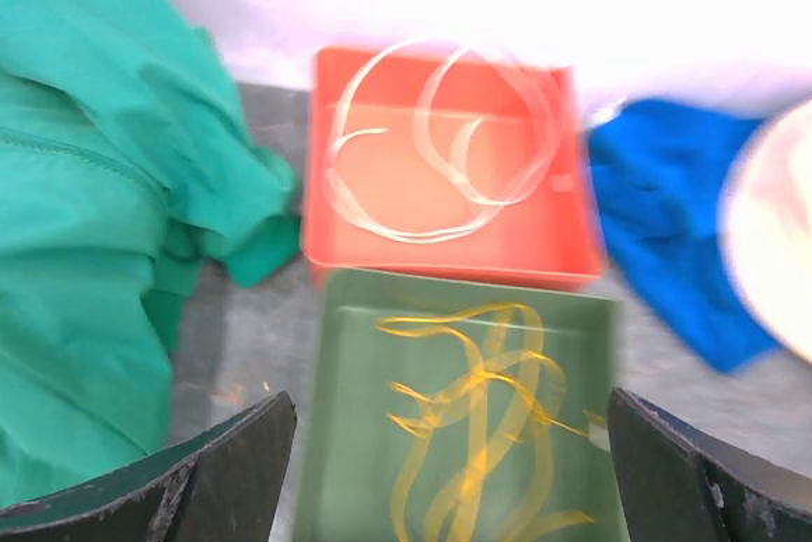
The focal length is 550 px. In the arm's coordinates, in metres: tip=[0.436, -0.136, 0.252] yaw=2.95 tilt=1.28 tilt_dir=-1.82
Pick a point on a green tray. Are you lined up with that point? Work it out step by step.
Green tray: pixel (356, 448)
Going straight down, the gripper lands at: (387, 500)
Error right in the image ≈ -0.023 m
Error up in the image ≈ 0.032 m
Image right, in the arm's axes = (cos(yaw), sin(yaw)) = (cos(2.95), sin(2.95)) = (-0.982, 0.190)
Image up, in the arm's axes = (-sin(yaw), cos(yaw)) = (-0.190, -0.982)
Move = error right × image right + error up × image up = -0.023 × (-0.982, 0.190) + 0.032 × (-0.190, -0.982) = (0.017, -0.036) m
New position = tip + move = (0.436, -0.136) + (0.017, -0.036) = (0.453, -0.172) m
Length of the move = √(0.017² + (-0.036)²) = 0.040 m
Lined up (within 0.02 m)? 0.040 ≥ 0.02, so no
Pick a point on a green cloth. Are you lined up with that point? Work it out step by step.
Green cloth: pixel (135, 178)
Going straight down, the gripper lands at: (387, 500)
Error right in the image ≈ -0.152 m
Error up in the image ≈ 0.152 m
Image right, in the arm's axes = (cos(yaw), sin(yaw)) = (cos(2.95), sin(2.95)) = (-0.982, 0.190)
Image up, in the arm's axes = (-sin(yaw), cos(yaw)) = (-0.190, -0.982)
Move = error right × image right + error up × image up = -0.152 × (-0.982, 0.190) + 0.152 × (-0.190, -0.982) = (0.120, -0.178) m
New position = tip + move = (0.436, -0.136) + (0.120, -0.178) = (0.556, -0.314) m
Length of the move = √(0.120² + (-0.178)²) = 0.215 m
Lined up (within 0.02 m)? 0.215 ≥ 0.02, so no
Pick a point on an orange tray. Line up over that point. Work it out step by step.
Orange tray: pixel (539, 244)
Going straight down, the gripper lands at: (387, 500)
Error right in the image ≈ 0.116 m
Error up in the image ≈ 0.206 m
Image right, in the arm's axes = (cos(yaw), sin(yaw)) = (cos(2.95), sin(2.95)) = (-0.982, 0.190)
Image up, in the arm's axes = (-sin(yaw), cos(yaw)) = (-0.190, -0.982)
Move = error right × image right + error up × image up = 0.116 × (-0.982, 0.190) + 0.206 × (-0.190, -0.982) = (-0.153, -0.180) m
New position = tip + move = (0.436, -0.136) + (-0.153, -0.180) = (0.283, -0.316) m
Length of the move = √((-0.153)² + (-0.180)²) = 0.236 m
Already lined up (within 0.02 m)? 0.236 ≥ 0.02, so no
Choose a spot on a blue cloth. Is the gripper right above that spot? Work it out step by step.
Blue cloth: pixel (661, 160)
Going straight down, the gripper lands at: (387, 500)
Error right in the image ≈ 0.224 m
Error up in the image ≈ 0.288 m
Image right, in the arm's axes = (cos(yaw), sin(yaw)) = (cos(2.95), sin(2.95)) = (-0.982, 0.190)
Image up, in the arm's axes = (-sin(yaw), cos(yaw)) = (-0.190, -0.982)
Move = error right × image right + error up × image up = 0.224 × (-0.982, 0.190) + 0.288 × (-0.190, -0.982) = (-0.275, -0.240) m
New position = tip + move = (0.436, -0.136) + (-0.275, -0.240) = (0.161, -0.376) m
Length of the move = √((-0.275)² + (-0.240)²) = 0.365 m
Lined up (within 0.02 m)? 0.365 ≥ 0.02, so no
